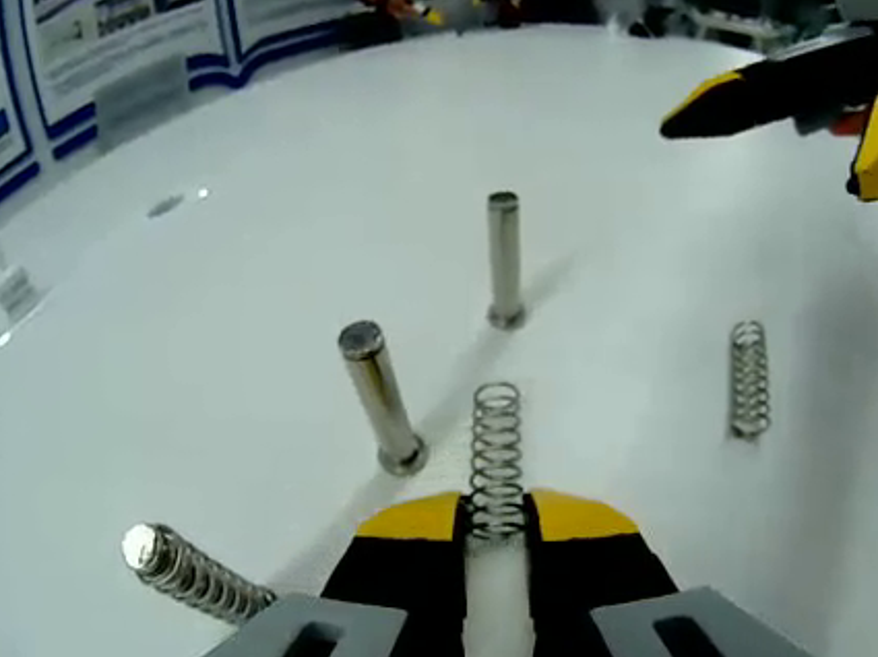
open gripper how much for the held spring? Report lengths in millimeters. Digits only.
17
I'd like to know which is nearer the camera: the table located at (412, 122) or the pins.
pins
